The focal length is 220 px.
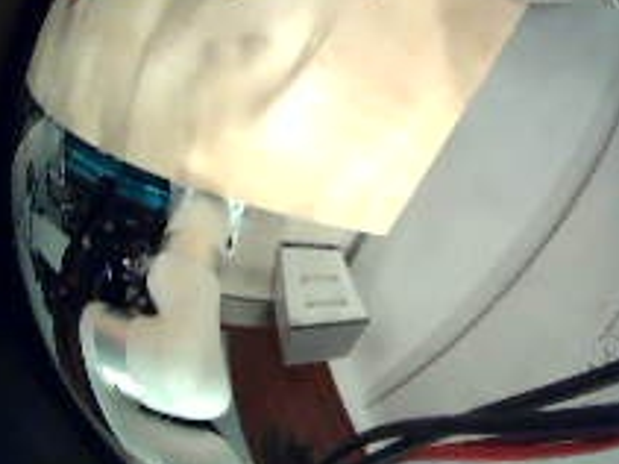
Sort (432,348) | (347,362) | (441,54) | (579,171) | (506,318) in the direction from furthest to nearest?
1. (347,362)
2. (432,348)
3. (506,318)
4. (579,171)
5. (441,54)

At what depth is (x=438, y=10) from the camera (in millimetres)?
175

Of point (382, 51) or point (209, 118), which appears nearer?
point (382, 51)

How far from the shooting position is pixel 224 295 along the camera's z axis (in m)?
1.695

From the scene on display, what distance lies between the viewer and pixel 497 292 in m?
0.554

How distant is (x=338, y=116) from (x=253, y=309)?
5.447ft

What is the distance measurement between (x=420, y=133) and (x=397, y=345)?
101.3cm

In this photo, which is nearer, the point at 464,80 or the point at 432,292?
the point at 464,80

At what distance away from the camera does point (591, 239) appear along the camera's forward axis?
26.6cm

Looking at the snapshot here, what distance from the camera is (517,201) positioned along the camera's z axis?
486 millimetres

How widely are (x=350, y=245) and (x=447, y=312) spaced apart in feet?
2.589

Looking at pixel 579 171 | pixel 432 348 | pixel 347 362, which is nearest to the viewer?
pixel 579 171

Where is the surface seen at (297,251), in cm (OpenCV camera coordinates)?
(-6.7, 10.7, 131.2)

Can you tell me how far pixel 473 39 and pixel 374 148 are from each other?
0.262 meters

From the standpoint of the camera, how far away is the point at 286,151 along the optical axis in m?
0.318

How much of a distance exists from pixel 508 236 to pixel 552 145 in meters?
0.349

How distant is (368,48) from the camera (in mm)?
225

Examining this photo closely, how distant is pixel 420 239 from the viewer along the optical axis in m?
0.902

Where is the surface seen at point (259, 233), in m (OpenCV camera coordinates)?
(-0.276, 0.013, 1.299)

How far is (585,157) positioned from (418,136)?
1.908 ft

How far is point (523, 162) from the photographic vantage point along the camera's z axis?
0.458 meters

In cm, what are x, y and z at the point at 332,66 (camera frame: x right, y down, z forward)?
(1.3, -21.2, 24.2)

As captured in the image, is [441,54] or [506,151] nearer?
[441,54]
